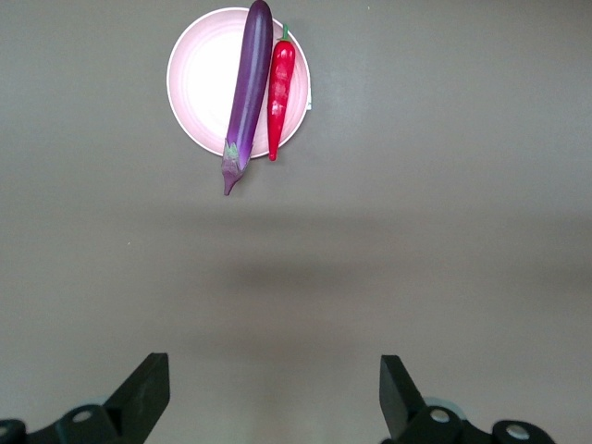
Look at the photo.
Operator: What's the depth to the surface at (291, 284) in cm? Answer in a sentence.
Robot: From the viewpoint of this photo, the surface at (291, 284) is 57.9 centimeters away.
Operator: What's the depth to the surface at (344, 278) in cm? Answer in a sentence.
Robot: From the viewpoint of this photo, the surface at (344, 278) is 57.8 centimeters away.
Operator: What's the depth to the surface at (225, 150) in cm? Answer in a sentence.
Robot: From the viewpoint of this photo, the surface at (225, 150) is 48.8 centimeters away.
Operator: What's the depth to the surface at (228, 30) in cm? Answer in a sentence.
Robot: From the viewpoint of this photo, the surface at (228, 30) is 49.5 centimeters away.
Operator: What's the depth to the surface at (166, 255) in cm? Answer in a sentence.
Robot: From the viewpoint of this photo, the surface at (166, 255) is 56.8 centimeters away.
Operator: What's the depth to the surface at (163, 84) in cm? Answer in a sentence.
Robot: From the viewpoint of this photo, the surface at (163, 84) is 51.6 centimeters away.
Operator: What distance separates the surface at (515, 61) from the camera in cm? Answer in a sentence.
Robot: In camera coordinates, the surface at (515, 61) has a depth of 51.3 centimeters.
